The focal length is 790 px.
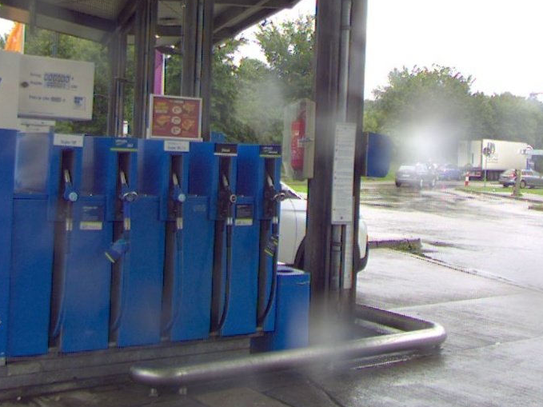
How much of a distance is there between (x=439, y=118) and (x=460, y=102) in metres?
3.83

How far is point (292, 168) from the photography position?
6596 millimetres

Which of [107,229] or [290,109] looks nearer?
[107,229]

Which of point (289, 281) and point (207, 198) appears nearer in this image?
point (207, 198)

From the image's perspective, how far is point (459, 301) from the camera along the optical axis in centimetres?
842

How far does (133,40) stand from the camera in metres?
17.4

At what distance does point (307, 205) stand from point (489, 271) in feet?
17.4

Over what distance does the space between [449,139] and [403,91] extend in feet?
23.7

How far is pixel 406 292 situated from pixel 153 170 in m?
4.34

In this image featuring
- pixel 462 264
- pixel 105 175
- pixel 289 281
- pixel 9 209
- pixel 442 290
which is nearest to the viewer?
pixel 9 209

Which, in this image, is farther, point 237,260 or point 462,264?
point 462,264

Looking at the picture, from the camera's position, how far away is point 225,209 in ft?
18.2

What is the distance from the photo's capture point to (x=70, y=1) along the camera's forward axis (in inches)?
850

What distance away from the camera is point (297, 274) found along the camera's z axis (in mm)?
6101

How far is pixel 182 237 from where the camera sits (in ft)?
17.7

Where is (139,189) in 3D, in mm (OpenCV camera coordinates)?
(-924, -93, 5428)

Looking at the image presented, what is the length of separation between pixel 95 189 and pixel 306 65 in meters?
2.25

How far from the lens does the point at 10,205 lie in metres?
4.61

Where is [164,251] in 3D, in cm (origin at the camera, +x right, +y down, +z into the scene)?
(-73, 31, 533)

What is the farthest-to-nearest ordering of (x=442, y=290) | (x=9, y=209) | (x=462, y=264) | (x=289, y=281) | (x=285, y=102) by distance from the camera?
(x=462, y=264)
(x=442, y=290)
(x=285, y=102)
(x=289, y=281)
(x=9, y=209)

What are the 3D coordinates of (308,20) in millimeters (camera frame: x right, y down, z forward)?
(284, -1416, 6323)

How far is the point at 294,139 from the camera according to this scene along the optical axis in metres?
6.35

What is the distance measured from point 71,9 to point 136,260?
18.5 meters
